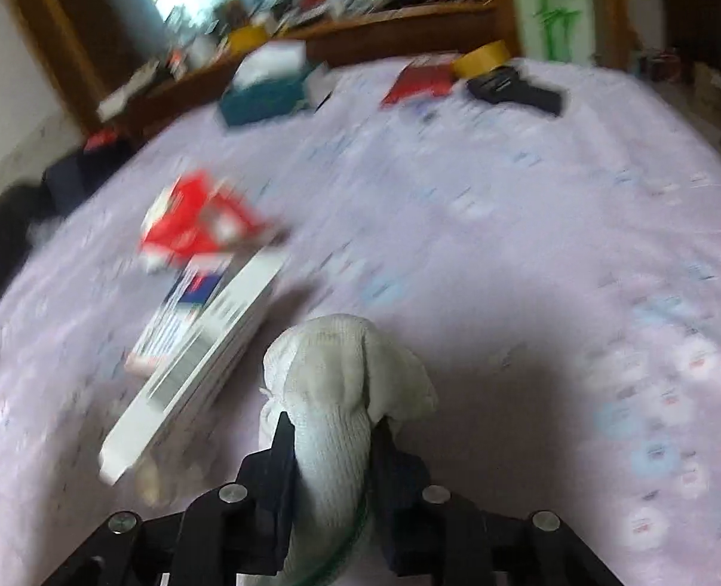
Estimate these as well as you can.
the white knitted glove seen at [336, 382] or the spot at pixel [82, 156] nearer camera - The white knitted glove seen at [336, 382]
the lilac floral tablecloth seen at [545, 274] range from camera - 17.5 centimetres
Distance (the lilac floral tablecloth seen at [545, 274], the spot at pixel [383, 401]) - 12.2 centimetres
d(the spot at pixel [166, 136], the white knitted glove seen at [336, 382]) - 72.4 centimetres
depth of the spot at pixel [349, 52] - 67.6 centimetres
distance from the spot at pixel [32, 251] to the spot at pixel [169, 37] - 86.0 centimetres
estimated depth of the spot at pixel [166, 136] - 61.4 centimetres
